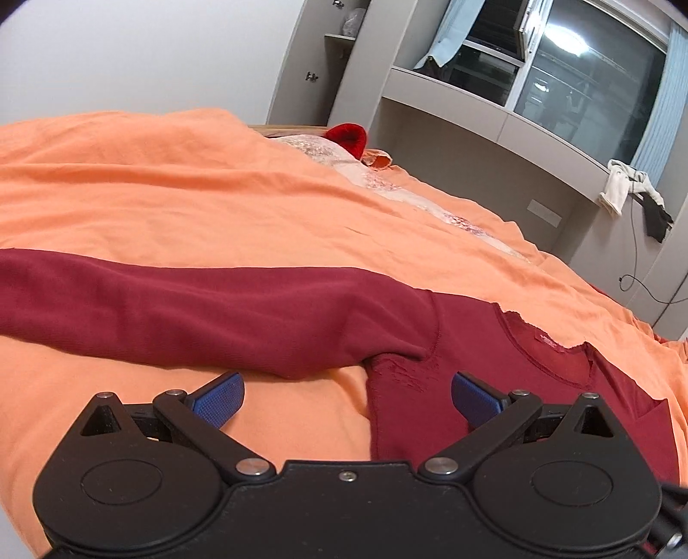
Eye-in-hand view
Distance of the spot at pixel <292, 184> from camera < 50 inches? yes
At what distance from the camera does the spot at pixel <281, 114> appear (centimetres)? 178.2 centimetres
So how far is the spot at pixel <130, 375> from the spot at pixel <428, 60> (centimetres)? 211.0 centimetres
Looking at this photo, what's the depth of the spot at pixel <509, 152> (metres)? 1.849 metres
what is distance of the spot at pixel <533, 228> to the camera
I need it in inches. 78.6 inches
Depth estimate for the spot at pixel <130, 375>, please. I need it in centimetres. 15.5 centimetres
